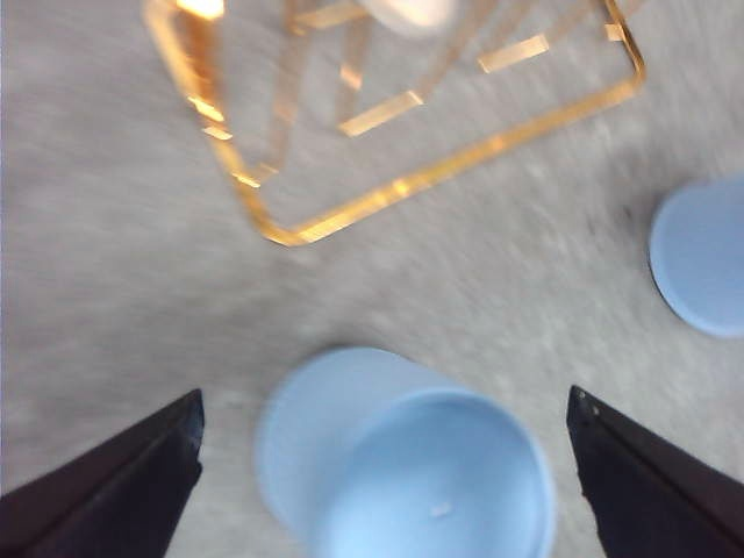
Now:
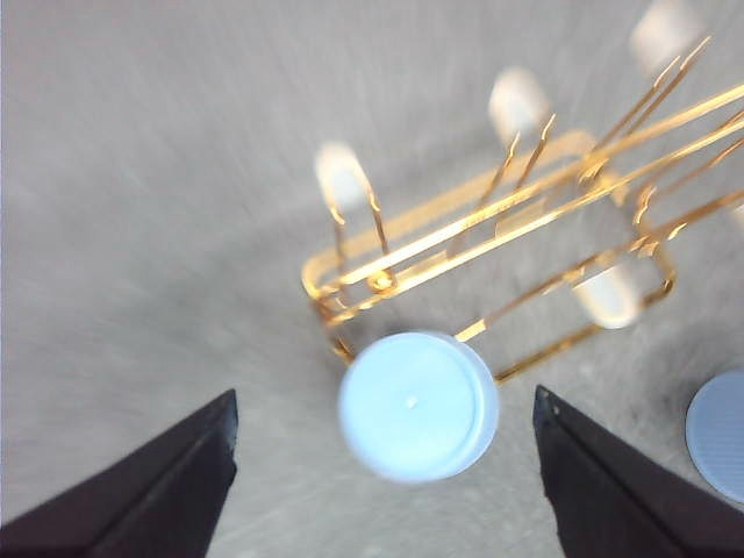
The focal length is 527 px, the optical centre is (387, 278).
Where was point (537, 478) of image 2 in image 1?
[473, 301]
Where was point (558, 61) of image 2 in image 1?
out of view
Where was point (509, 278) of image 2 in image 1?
[446, 44]
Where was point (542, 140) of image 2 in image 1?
out of view
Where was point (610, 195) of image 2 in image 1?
out of view
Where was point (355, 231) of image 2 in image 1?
out of view
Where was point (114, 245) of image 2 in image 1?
out of view
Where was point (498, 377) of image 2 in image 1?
[426, 171]
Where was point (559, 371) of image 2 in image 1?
[505, 169]
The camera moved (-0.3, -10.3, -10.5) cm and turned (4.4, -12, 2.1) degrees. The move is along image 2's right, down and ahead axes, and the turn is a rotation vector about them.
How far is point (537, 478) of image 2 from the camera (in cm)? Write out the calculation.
Same point in image 1: (473, 301)
Lens distortion: small
Corrected for the turn = (473, 301) rotated by (-4.4, 12, -2.1) degrees = (595, 339)
Parallax in y = 339 - 478 = -139 px
Pixels from centre = 339 - 278 = 61 px
Depth = (focal length * move down - pixels from centre * move ahead) / parallax = (527 * (-10.3) - 61 * (-10.5)) / (-139) = (-5428.1 - (-640.5)) / (-139) = -4787.6 / (-139) = 34.4 cm
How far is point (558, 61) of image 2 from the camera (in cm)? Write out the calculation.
Same point in image 1: out of view, so can't triangulate
Estimated depth ≈ 42.0 cm
